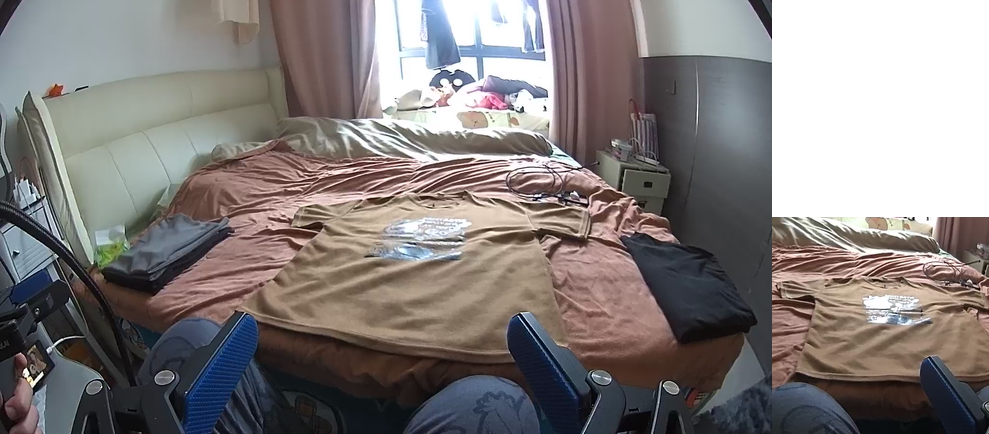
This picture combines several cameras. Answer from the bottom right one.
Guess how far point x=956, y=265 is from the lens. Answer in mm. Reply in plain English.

Along the camera's viewing axis, point x=956, y=265 is 1244 mm out.

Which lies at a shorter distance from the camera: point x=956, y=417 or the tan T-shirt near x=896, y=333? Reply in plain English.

Comparing how far point x=956, y=417 and the tan T-shirt near x=896, y=333 are from the camera, the nearer is point x=956, y=417.

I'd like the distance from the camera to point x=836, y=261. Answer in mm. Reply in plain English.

The z-distance from the camera to point x=836, y=261 is 1084 mm.

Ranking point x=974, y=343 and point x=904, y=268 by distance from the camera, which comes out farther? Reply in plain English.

Measured from the camera, the farther of point x=974, y=343 and point x=904, y=268 is point x=904, y=268.

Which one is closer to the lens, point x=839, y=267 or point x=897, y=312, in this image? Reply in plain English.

Depth-wise, of point x=839, y=267 and point x=897, y=312, the nearer is point x=897, y=312.

